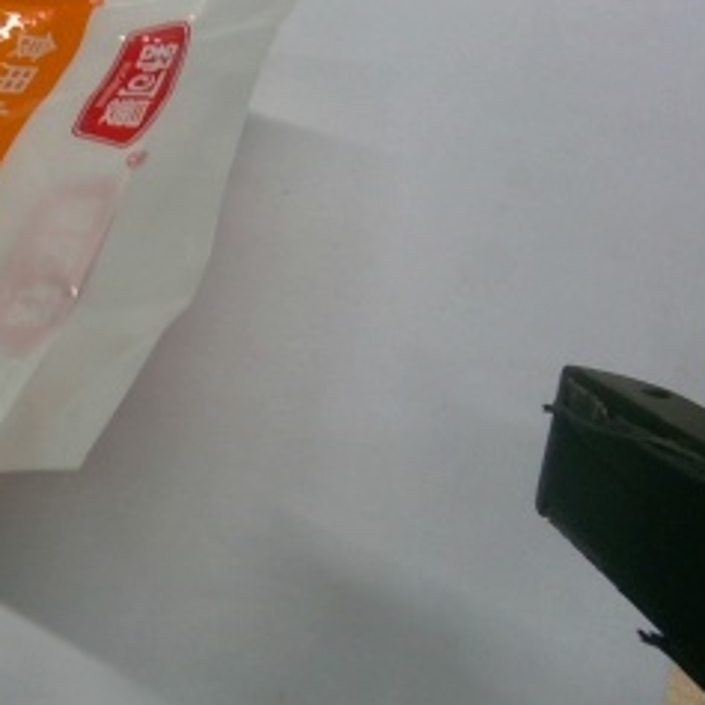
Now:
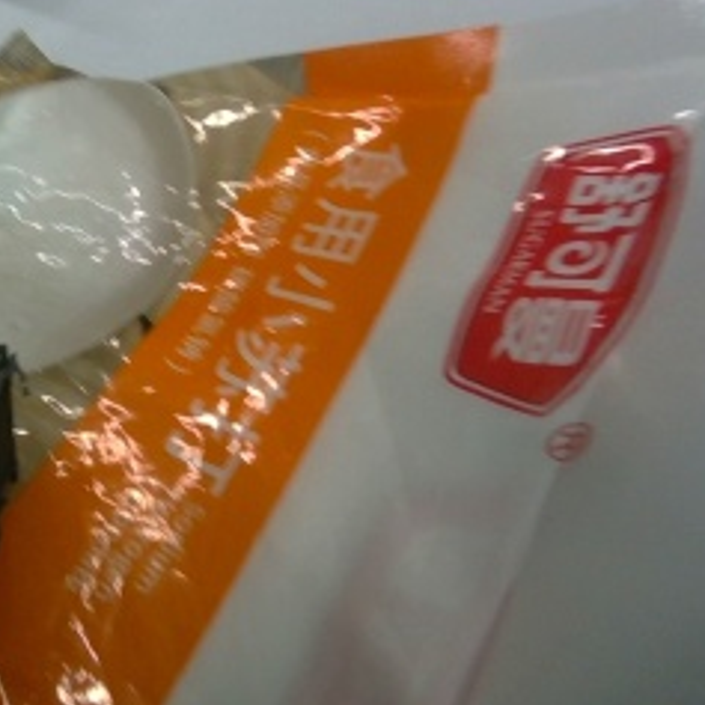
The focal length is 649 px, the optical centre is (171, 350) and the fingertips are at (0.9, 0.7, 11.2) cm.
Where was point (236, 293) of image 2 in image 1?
out of view
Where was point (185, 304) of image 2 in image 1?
out of view
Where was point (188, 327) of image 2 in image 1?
out of view
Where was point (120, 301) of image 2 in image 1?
out of view
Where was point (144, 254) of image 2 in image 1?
out of view
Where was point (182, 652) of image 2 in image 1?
out of view
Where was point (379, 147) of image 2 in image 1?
[39, 34]
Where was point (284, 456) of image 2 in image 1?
out of view
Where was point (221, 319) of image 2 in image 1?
out of view
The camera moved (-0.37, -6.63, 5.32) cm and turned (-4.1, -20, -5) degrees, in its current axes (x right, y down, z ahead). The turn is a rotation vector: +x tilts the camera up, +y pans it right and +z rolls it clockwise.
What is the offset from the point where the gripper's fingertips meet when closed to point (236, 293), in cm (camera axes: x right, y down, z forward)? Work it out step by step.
Same point in image 1: out of view, so can't triangulate
Depth ≈ 12.5 cm
Right of the camera = (x - centre x) × depth / focal length = (236 - 171) × 12.5 / 649 = 1.3 cm
Down from the camera = (y - centre y) × depth / focal length = (293 - 350) × 12.5 / 649 = -1.1 cm
From the fingertips = (right, down, depth) - fingertips = (1.3, -1.1, 12.5) - (0.9, 0.7, 11.2) = (0.4, -1.8, 1.3) cm
Is that point where the fingertips would close? no
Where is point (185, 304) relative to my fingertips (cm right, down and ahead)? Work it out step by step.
Same point in image 1: out of view, so can't triangulate
Depth ≈ 12.7 cm
Right of the camera = (x - centre x) × depth / focal length = (185 - 171) × 12.7 / 649 = 0.3 cm
Down from the camera = (y - centre y) × depth / focal length = (304 - 350) × 12.7 / 649 = -0.9 cm
From the fingertips = (right, down, depth) - fingertips = (0.3, -0.9, 12.7) - (0.9, 0.7, 11.2) = (-0.6, -1.6, 1.5) cm
Is that point where the fingertips would close? no
